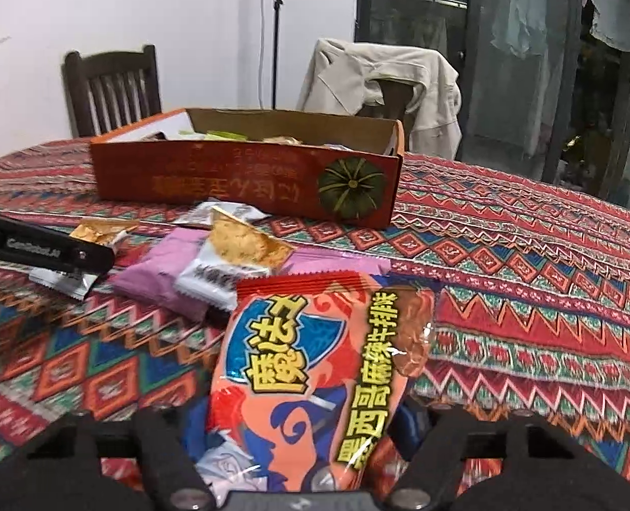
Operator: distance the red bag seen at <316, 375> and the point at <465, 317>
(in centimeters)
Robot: 14.8 cm
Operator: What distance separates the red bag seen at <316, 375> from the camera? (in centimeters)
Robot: 11.8 cm
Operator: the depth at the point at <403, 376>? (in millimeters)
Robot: 114 mm
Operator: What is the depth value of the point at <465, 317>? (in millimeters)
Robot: 229 mm
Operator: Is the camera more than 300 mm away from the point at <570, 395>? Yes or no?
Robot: no
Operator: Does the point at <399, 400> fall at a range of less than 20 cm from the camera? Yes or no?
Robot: yes
